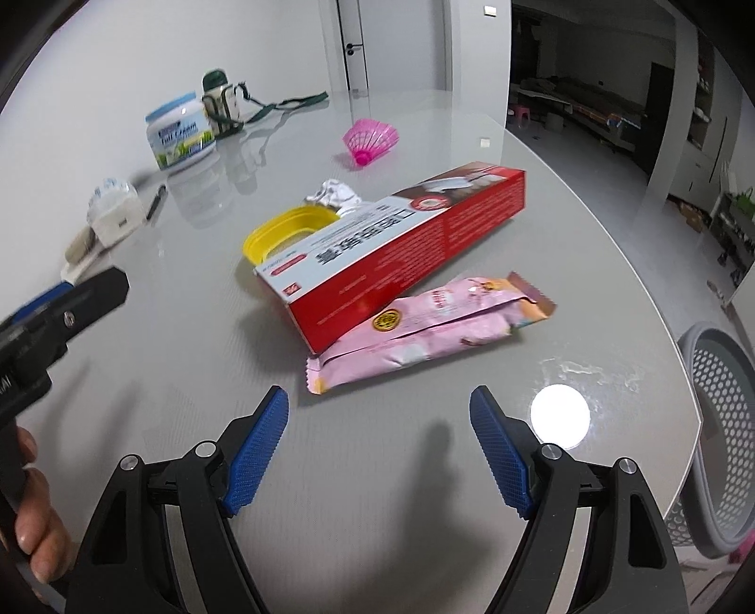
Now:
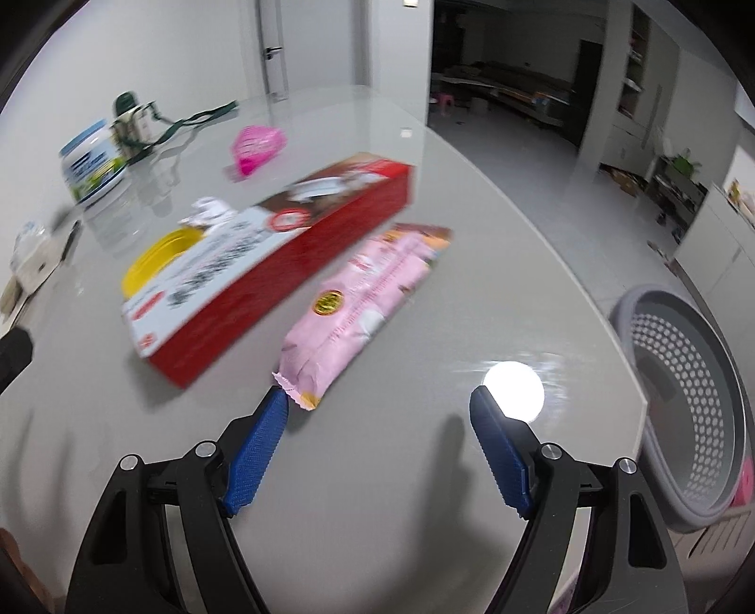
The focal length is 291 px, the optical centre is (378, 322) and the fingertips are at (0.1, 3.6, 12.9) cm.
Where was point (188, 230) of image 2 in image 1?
[317, 208]
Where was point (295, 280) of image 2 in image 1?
[439, 258]
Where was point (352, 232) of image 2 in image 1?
[485, 223]
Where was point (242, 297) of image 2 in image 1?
[392, 263]
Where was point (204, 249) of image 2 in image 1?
[348, 223]
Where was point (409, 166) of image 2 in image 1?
[523, 171]
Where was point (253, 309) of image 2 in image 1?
[400, 277]
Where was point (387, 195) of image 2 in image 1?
[508, 194]
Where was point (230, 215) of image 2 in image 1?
[357, 201]
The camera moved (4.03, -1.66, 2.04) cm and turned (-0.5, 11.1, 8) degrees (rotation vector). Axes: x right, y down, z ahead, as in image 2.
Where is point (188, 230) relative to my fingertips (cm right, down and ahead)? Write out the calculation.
Match in image 1: (317, 208)
Lens distortion: too large to triangulate
Depth ≈ 18.2 cm
Right of the camera ≈ -14.7 cm
Down from the camera ≈ -7.1 cm
From the fingertips = (right, down, depth) - fingertips = (-14.7, -7.1, 18.2) - (0.1, 3.6, 12.9) = (-14.8, -10.7, 5.3) cm
Between the fingers? no
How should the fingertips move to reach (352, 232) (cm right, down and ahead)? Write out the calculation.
Match in image 1: (485, 223)
Lens distortion: too large to triangulate
Depth ≈ 18.2 cm
Right of the camera ≈ -1.7 cm
Down from the camera ≈ -5.9 cm
From the fingertips = (right, down, depth) - fingertips = (-1.7, -5.9, 18.2) - (0.1, 3.6, 12.9) = (-1.8, -9.5, 5.3) cm
Between the fingers? no
